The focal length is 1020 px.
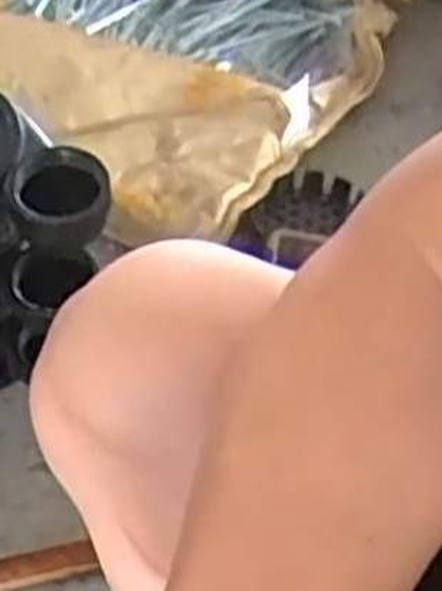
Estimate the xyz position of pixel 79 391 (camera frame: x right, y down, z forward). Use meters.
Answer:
(-0.057, 0.039, 0.407)

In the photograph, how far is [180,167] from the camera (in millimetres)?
1053

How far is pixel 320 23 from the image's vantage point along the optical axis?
1.231 meters

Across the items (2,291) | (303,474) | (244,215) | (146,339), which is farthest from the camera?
(244,215)

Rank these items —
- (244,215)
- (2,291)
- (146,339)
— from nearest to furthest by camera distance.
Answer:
1. (146,339)
2. (2,291)
3. (244,215)

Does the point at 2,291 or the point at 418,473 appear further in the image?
the point at 2,291

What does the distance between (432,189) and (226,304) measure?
0.101m

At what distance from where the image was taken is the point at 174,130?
3.528ft

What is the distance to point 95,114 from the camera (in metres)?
1.079

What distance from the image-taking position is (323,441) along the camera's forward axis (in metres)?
0.342

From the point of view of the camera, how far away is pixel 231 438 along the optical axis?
34.9 centimetres

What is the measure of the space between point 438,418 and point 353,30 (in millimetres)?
943

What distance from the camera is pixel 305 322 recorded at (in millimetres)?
364

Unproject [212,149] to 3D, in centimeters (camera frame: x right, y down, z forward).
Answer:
(-1.0, -14.9, 105.6)

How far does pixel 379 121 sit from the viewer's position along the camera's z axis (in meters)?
1.195

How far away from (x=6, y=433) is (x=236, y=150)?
37.2 cm

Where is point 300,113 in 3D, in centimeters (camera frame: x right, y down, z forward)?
(8.1, -18.8, 107.9)

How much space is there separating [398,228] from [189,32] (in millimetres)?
906

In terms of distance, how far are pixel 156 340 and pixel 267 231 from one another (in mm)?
659

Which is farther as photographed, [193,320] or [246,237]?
[246,237]

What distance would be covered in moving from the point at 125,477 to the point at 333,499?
114 mm

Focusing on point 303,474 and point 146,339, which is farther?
point 146,339

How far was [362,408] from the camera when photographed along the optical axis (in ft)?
1.142
